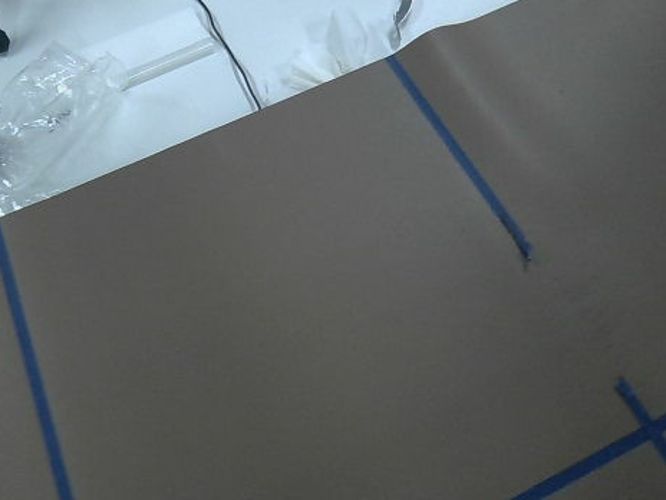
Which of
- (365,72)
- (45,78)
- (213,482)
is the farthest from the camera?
(45,78)

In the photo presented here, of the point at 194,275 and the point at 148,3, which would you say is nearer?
the point at 194,275

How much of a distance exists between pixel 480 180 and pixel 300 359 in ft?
0.737

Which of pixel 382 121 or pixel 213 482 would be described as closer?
pixel 213 482

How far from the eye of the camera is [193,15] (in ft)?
2.710

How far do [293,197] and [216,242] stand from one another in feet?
0.258

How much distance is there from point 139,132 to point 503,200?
1.341ft

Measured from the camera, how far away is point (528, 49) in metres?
0.656

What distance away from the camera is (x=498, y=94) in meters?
0.633

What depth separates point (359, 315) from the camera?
0.538 meters

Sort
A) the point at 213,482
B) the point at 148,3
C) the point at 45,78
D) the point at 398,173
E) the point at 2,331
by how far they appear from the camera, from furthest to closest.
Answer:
the point at 148,3, the point at 45,78, the point at 398,173, the point at 2,331, the point at 213,482

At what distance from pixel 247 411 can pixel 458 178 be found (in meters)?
0.269

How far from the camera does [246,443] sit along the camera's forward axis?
1.619ft

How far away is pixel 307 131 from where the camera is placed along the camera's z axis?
2.023ft

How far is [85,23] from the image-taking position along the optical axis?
823mm

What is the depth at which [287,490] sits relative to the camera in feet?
1.572

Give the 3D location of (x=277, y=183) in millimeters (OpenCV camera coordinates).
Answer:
(-49, -60, 592)

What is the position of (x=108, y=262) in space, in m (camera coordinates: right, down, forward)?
(-0.191, 0.010, 0.559)

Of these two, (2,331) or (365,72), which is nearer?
(2,331)

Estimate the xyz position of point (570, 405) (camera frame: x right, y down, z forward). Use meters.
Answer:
(0.176, 0.115, 0.506)

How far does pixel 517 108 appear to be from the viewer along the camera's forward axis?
2.053ft

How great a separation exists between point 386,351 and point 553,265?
0.157m

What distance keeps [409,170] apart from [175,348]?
0.254 metres
